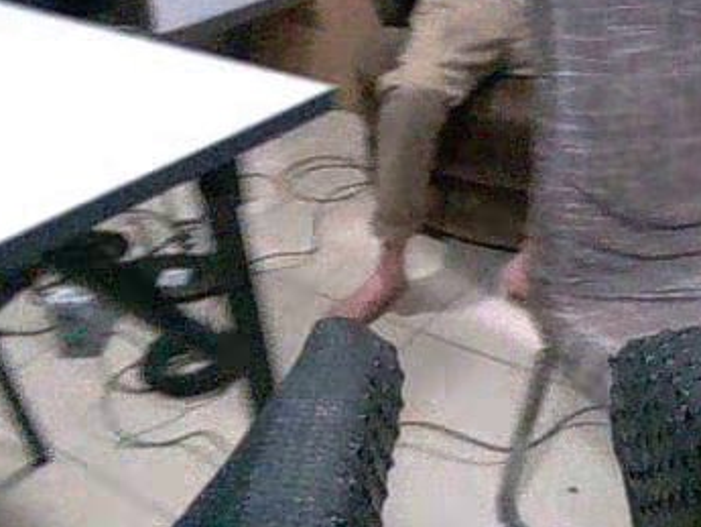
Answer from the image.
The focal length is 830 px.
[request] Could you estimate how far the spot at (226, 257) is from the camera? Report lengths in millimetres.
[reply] 612
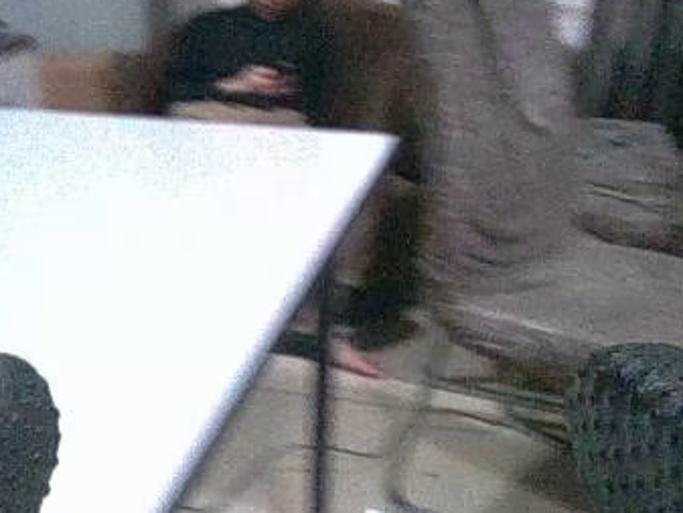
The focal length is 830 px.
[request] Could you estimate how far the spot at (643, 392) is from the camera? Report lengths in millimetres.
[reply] 92
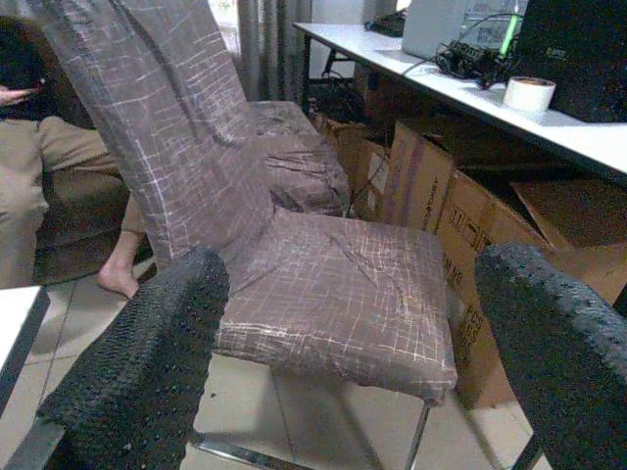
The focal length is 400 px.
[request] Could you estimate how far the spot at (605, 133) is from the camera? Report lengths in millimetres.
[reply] 625
